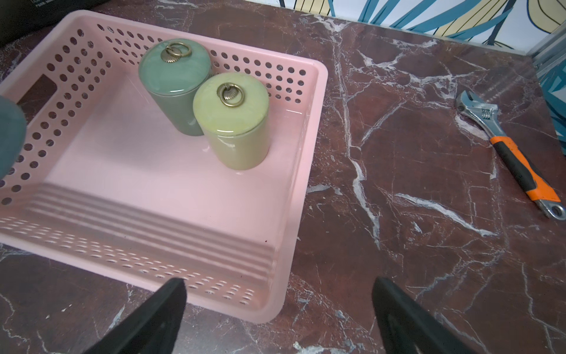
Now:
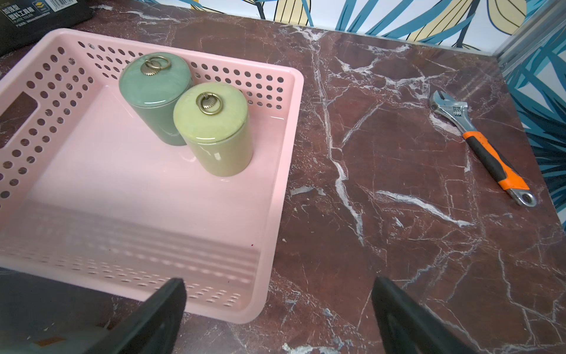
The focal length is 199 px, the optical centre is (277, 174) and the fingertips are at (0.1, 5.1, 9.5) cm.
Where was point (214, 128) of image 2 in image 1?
[235, 121]
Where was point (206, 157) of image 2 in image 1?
[224, 150]
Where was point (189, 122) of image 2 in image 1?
[208, 114]
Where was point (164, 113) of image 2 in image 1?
[183, 102]
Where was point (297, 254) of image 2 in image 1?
[311, 253]
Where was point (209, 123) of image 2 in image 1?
[229, 115]
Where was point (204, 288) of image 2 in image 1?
[218, 283]
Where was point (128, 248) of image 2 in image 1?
[142, 236]
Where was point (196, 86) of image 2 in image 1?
[216, 75]
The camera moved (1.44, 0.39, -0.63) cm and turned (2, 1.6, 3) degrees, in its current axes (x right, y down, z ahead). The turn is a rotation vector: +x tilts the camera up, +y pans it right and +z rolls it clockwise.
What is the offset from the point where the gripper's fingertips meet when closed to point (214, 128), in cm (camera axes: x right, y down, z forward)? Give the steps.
In image 1: (235, 121)
Lens distortion: small
Corrected for the turn = (235, 121) rotated by (-2, -1.6, -3) degrees = (227, 130)
Parallax in x = 227 - 214 = 13 px
Pixels from centre = 227 - 277 = -50 px
Depth = (focal length * move right - pixels from centre * move ahead) / parallax = (199 * 1.44 - (-50) * (-0.63)) / 13 = (286.56 - 31.5) / 13 = 255.06 / 13 = 19.6 cm
Right of the camera ~ -6.3 cm
Down from the camera ~ -4.2 cm
Offset = (right, down, depth) - fingertips = (-6.3, -4.2, 19.6) - (0.1, 5.1, 9.5) = (-6.4, -9.3, 10.1) cm
Between the fingers? no
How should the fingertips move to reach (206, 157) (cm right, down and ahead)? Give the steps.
In image 1: (224, 150)
Lens distortion: small
Corrected for the turn = (224, 150) rotated by (-2, -1.6, -3) degrees = (217, 160)
Parallax in x = 217 - 206 = 11 px
Pixels from centre = 217 - 277 = -60 px
Depth = (focal length * move right - pixels from centre * move ahead) / parallax = (199 * 1.44 - (-60) * (-0.63)) / 11 = (286.56 - 37.8) / 11 = 248.76 / 11 = 22.6 cm
Right of the camera = (x - centre x) * depth / focal length = (206 - 277) * 22.6 / 199 = -8.1 cm
Down from the camera = (y - centre y) * depth / focal length = (157 - 174) * 22.6 / 199 = -1.9 cm
Offset = (right, down, depth) - fingertips = (-8.1, -1.9, 22.6) - (0.1, 5.1, 9.5) = (-8.2, -7.0, 13.1) cm
Between the fingers? no
